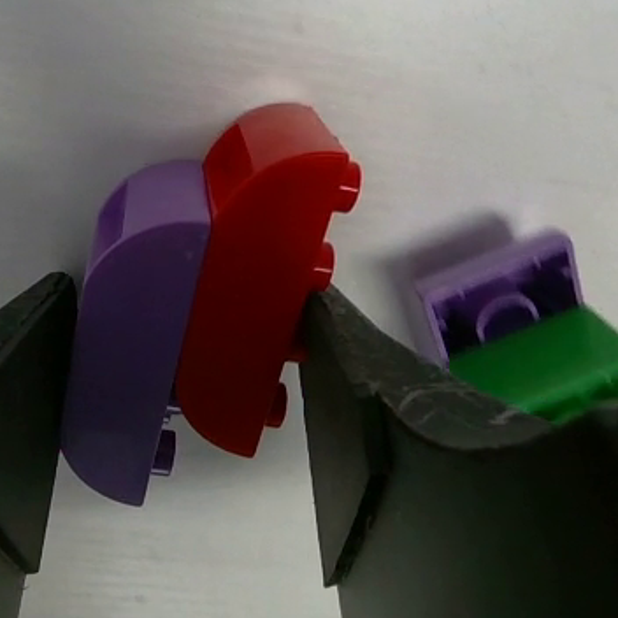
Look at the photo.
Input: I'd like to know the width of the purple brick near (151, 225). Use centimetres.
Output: around 1.9 centimetres
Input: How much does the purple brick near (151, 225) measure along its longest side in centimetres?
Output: around 6.6 centimetres
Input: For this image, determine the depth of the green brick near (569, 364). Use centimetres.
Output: around 12.8 centimetres
